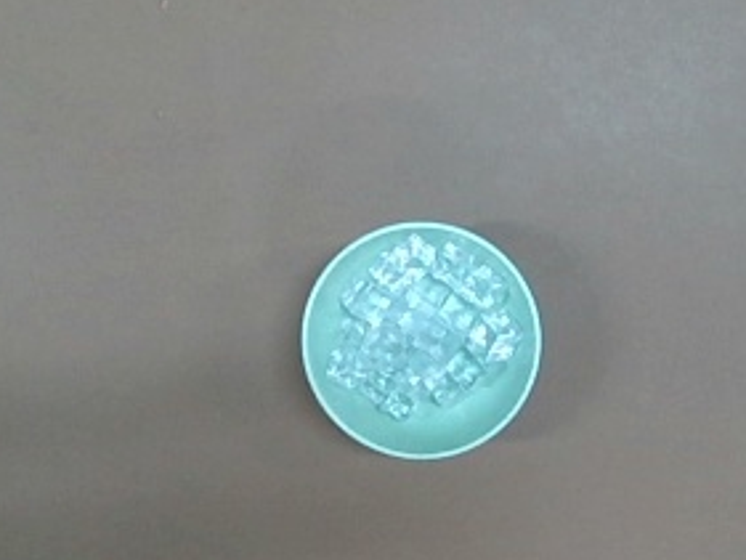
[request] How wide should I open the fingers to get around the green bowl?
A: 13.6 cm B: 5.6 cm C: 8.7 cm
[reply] A: 13.6 cm
